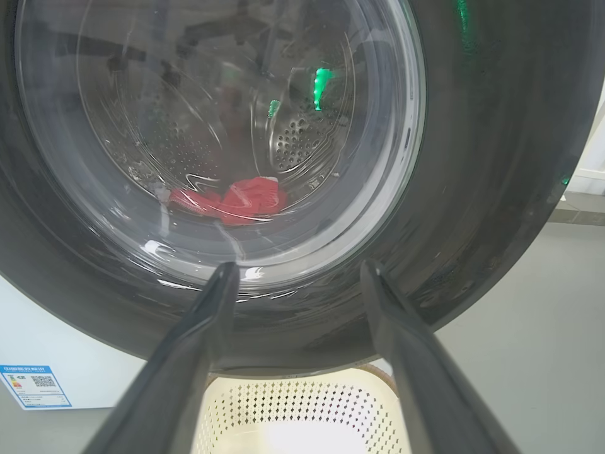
1. what's the real distance the spot at 135,283 to the spot at 77,149
Reply in plain English.
Looks like 0.142 m.
2. Let me know whether the spot at 77,149 is farther from the camera than 0.1 m.
Yes
3. Estimate the distance between the camera and the spot at 27,122. Reply in plain English.
It's about 0.251 m away.
4. What distance separates the spot at 135,283 from the camera? Reply in plain English.
Close to 0.317 m.
5. Of the spot at 41,148 and the spot at 489,55, is the latter farther from the camera?
No
6. Between the spot at 55,217 and the spot at 12,384, what's closest to the camera? Reply in plain English.
The spot at 55,217 sits closer.
